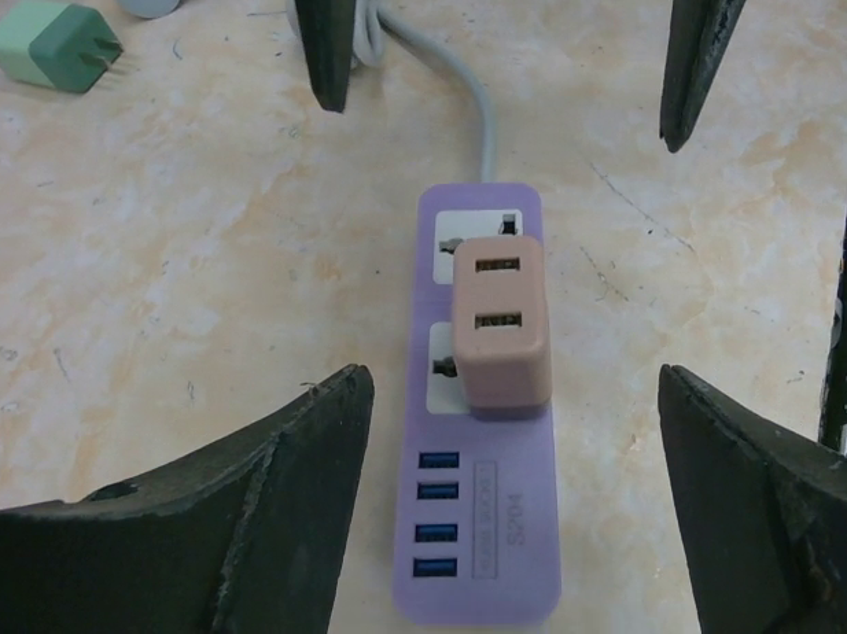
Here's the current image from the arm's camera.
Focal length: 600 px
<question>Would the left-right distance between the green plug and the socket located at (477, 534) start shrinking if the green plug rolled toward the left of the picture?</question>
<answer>No</answer>
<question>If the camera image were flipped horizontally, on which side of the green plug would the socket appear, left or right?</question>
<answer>Left</answer>
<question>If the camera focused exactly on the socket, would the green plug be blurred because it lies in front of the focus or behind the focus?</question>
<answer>Behind the focus</answer>
